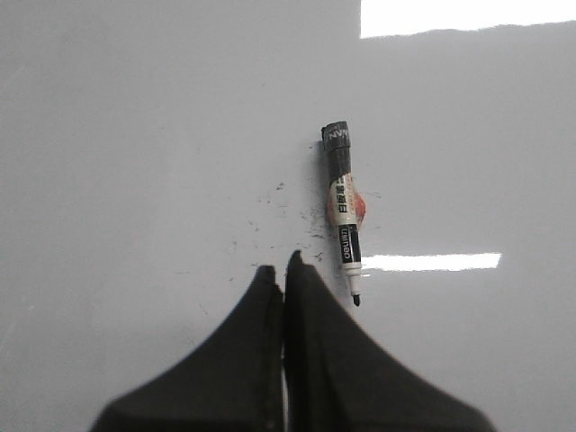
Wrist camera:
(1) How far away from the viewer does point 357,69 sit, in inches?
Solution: Approximately 14.6 in.
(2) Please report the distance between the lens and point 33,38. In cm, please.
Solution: Approximately 39.1 cm.
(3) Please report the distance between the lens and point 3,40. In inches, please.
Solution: Approximately 15.5 in.
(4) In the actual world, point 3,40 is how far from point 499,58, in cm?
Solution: Approximately 42.7 cm.
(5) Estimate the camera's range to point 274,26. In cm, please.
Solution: Approximately 38.2 cm.
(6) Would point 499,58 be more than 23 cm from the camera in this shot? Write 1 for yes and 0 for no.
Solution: 1
